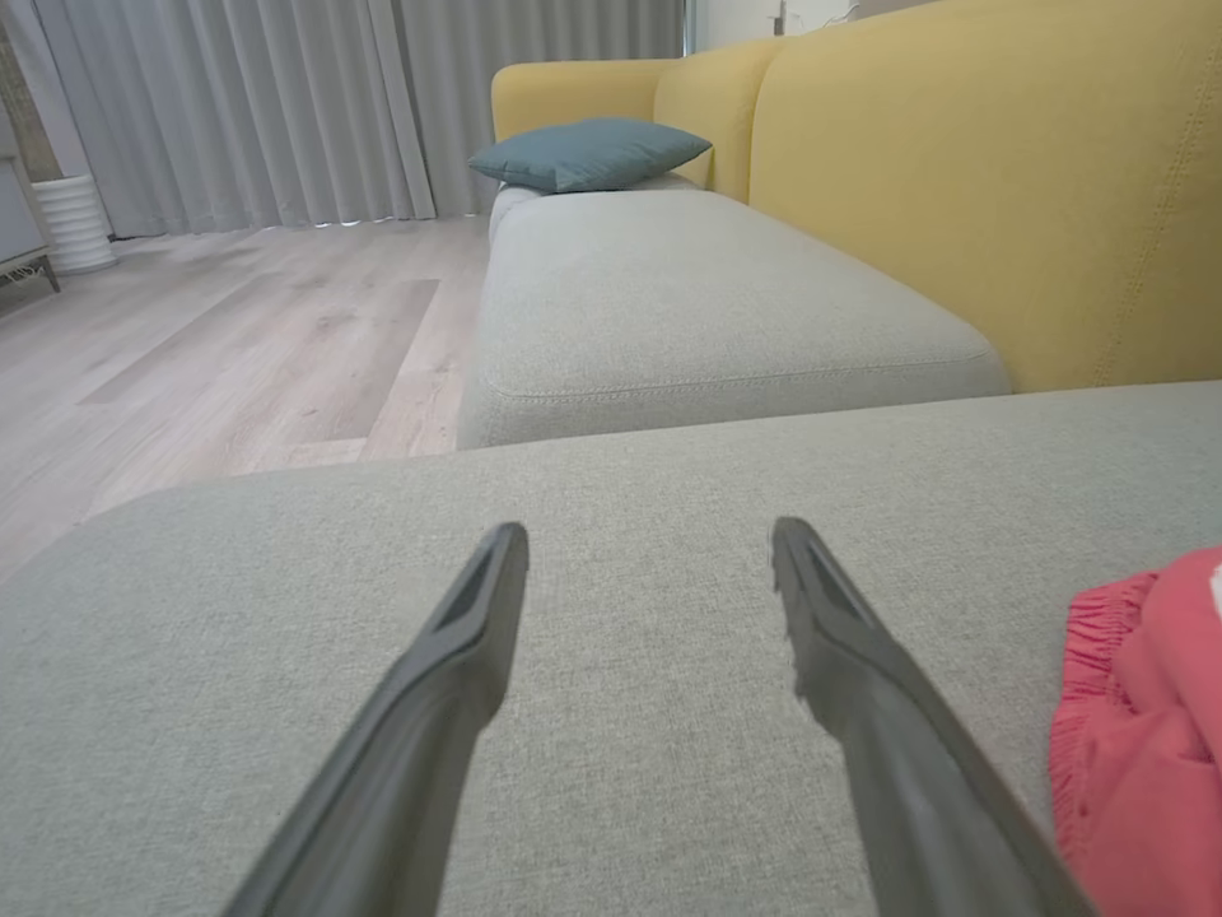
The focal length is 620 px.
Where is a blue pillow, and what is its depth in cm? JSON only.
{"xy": [586, 150], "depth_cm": 151.2}
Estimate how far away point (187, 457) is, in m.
1.158
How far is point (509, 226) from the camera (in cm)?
121.7
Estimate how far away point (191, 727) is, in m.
0.218
